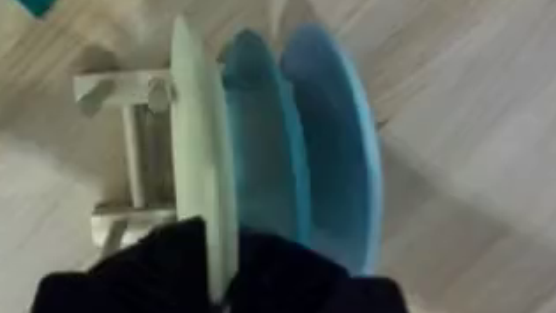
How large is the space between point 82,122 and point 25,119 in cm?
2.7

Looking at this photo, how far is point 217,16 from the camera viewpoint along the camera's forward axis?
1.016ft

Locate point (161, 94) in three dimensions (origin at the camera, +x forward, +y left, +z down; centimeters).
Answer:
(30.2, 5.5, -2.9)

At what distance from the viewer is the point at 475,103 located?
336 mm

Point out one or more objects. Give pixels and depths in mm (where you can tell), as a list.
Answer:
- dish rack [136, 161]: 308 mm
- cream plate [196, 131]

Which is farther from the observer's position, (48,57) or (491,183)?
(491,183)

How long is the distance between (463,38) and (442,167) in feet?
0.211

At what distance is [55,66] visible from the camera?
303 mm

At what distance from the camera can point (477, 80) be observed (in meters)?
0.334

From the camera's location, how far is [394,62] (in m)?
0.326

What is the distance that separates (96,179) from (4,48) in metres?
0.076

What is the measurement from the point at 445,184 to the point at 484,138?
0.030 m

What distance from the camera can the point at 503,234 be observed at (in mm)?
352

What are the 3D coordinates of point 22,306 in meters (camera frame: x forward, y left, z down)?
(0.322, 0.133, 0.078)

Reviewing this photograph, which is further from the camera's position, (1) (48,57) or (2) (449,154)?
(2) (449,154)

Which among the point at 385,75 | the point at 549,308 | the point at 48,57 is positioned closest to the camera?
the point at 48,57

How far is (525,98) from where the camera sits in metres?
0.339

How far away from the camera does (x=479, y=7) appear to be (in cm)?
32.7
